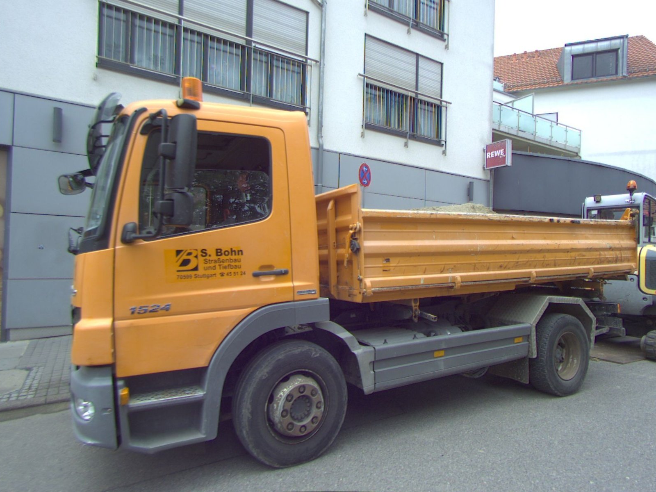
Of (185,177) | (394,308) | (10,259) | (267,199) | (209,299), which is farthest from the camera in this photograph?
(10,259)

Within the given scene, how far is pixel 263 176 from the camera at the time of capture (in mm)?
3001

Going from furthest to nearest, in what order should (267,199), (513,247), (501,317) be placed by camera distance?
(501,317) → (513,247) → (267,199)

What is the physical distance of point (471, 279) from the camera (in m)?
3.69

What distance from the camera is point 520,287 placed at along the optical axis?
213 inches

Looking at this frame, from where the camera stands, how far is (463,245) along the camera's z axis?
11.9 feet

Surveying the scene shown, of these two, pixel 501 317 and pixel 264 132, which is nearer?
pixel 264 132

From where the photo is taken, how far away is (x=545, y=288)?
5464 mm

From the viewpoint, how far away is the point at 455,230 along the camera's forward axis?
361 centimetres

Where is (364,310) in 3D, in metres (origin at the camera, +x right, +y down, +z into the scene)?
(0.36, 0.61, 3.95)

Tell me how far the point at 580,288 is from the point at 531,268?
147 cm

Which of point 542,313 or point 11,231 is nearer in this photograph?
point 542,313

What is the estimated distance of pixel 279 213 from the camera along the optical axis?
2.91 meters

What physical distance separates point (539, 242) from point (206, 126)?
343 cm

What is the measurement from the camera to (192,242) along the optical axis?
2603 mm

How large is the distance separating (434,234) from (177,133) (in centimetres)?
220

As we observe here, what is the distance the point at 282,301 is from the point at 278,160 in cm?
98

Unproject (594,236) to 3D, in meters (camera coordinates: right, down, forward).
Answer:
(3.18, -0.11, 4.78)

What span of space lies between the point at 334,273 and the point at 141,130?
70.1 inches

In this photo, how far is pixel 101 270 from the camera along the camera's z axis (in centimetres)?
239

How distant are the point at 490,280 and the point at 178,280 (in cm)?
285

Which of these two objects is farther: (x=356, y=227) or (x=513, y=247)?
(x=513, y=247)

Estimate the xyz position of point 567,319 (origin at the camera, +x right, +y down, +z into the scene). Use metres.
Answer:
(2.66, 0.78, 4.46)
